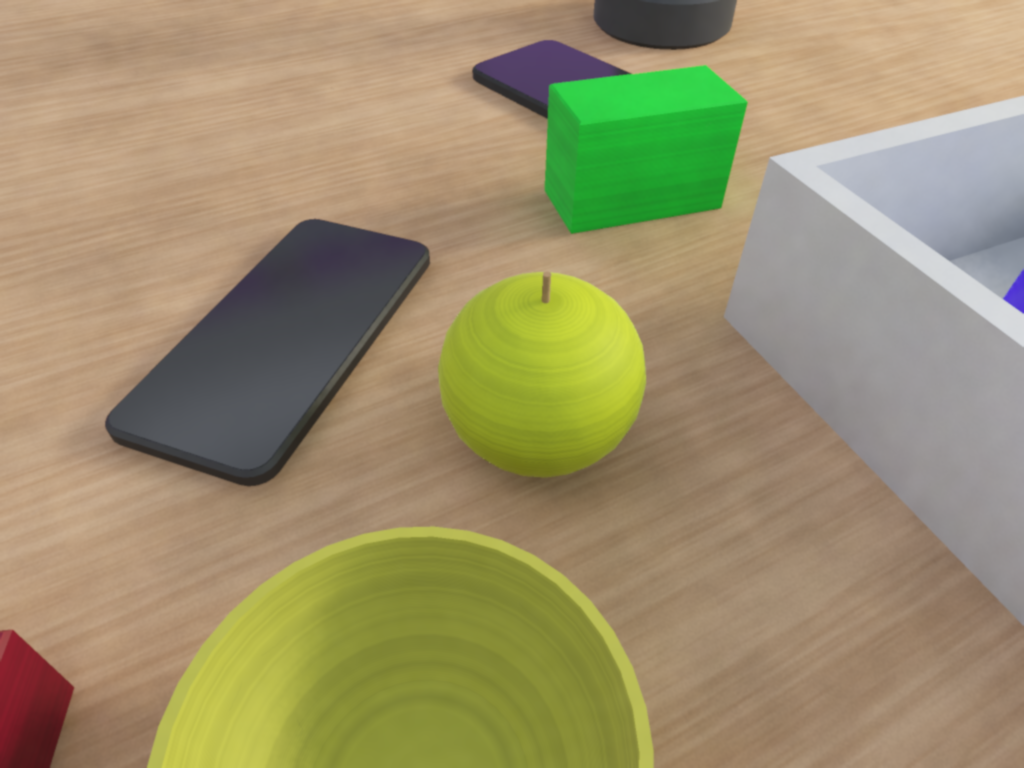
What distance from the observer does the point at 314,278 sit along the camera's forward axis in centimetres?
31.7

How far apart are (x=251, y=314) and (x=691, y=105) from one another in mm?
212

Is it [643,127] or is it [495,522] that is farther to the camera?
[643,127]

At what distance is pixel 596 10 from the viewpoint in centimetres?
53.0

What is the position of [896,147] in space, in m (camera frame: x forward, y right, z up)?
(0.269, 0.141, 0.087)

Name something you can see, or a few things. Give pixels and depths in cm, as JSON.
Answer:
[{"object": "phone", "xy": [270, 353], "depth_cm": 28.5}]

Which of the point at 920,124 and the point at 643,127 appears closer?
the point at 920,124

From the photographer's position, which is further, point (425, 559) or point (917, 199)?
point (917, 199)

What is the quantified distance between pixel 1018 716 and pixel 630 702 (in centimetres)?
12.2

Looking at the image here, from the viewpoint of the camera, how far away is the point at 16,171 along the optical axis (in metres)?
0.392

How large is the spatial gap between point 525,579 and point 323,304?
16.6cm

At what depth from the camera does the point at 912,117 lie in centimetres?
44.5

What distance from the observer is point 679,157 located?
13.48 inches

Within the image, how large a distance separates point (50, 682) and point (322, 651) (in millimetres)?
71

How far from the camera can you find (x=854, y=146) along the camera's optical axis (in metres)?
0.267

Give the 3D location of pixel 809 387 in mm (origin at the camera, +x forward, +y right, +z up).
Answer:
(277, 113, -1)

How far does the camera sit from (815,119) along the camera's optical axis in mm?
442

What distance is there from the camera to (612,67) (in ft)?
1.546
